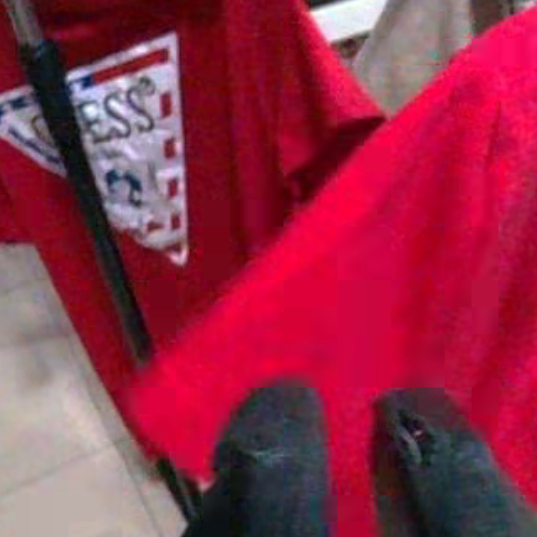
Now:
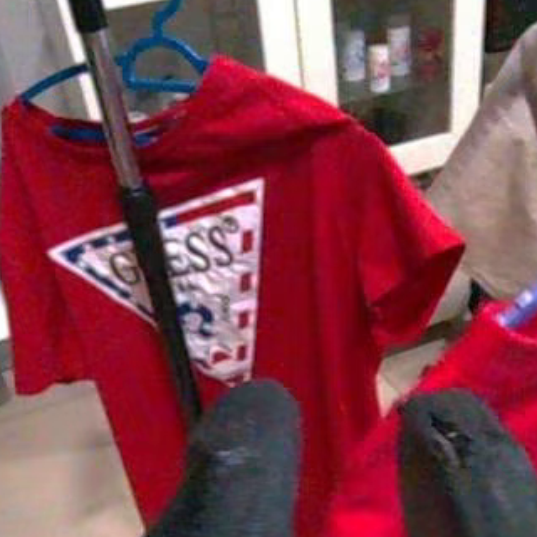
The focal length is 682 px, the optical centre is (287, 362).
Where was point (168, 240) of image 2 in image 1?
[86, 103]
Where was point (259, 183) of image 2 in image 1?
[172, 40]
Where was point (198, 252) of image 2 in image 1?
[118, 116]
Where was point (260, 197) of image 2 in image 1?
[175, 55]
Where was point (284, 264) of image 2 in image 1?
[206, 128]
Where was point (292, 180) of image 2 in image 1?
[206, 36]
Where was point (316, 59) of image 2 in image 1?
out of view
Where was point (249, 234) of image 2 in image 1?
[167, 96]
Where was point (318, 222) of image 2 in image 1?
[239, 79]
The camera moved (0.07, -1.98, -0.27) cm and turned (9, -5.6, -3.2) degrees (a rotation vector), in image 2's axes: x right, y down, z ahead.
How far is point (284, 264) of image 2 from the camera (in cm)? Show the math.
In image 1: (206, 128)
Lens distortion: small
Without the rotation = (206, 128) rotated by (-9, 5.6, 3.2) degrees = (285, 241)
Shift in y = 241 − 264 = -23 px
Pixels from centre = 241 − 362 = -121 px
Depth = (focal length × move down − pixels from centre × move ahead) ÷ shift = (682 × (-1.98) − (-121) × (-0.27)) ÷ (-23) = (-1350.36 − 32.67) ÷ (-23) = -1383.03 ÷ (-23) = 60.1 cm
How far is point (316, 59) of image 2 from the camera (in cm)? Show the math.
In image 1: out of view, so can't triangulate
Depth ≈ 116.9 cm
